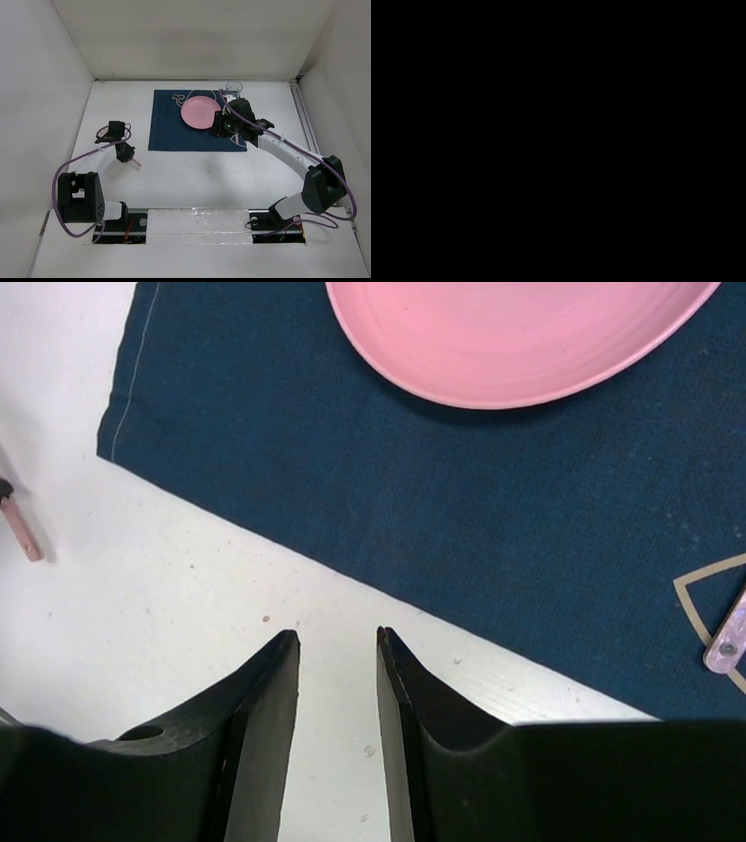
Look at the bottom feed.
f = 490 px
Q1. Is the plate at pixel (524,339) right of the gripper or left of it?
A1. I'd say right.

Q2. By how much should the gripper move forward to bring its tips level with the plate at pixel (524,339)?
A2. 164 millimetres along the approach axis.

